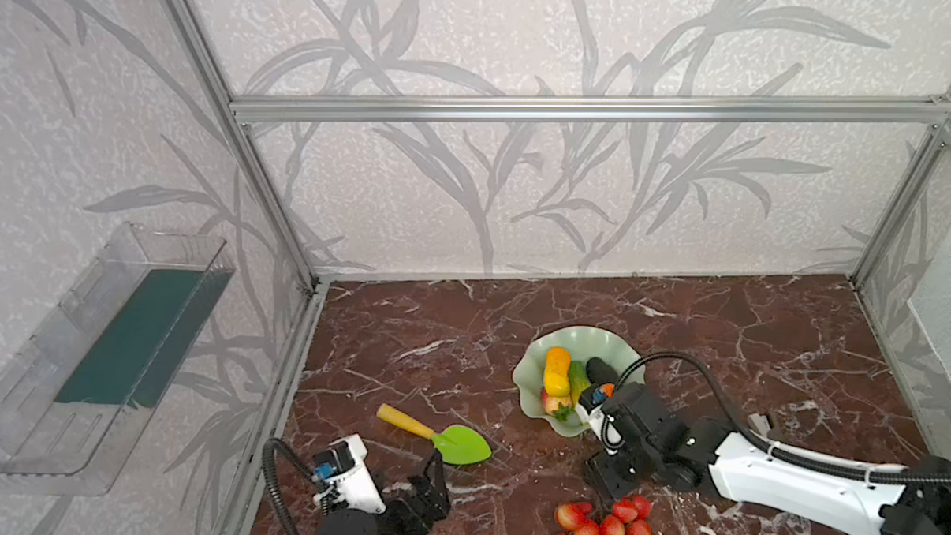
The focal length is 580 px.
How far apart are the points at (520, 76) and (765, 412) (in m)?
0.705
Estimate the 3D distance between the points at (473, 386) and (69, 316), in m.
0.582
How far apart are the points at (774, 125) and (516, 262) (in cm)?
56.6
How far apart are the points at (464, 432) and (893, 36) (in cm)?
93.4
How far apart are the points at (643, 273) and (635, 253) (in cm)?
5.4
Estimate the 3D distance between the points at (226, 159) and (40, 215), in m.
0.387
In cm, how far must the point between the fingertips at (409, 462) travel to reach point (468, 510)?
20.4
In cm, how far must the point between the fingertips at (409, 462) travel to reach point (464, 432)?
24.7
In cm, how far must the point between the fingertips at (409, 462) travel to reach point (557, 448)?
30.1
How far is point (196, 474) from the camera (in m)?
0.908
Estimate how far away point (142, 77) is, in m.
0.792
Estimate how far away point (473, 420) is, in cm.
101.7
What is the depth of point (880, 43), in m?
0.906
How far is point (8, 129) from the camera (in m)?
0.599
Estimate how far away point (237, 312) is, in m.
1.032
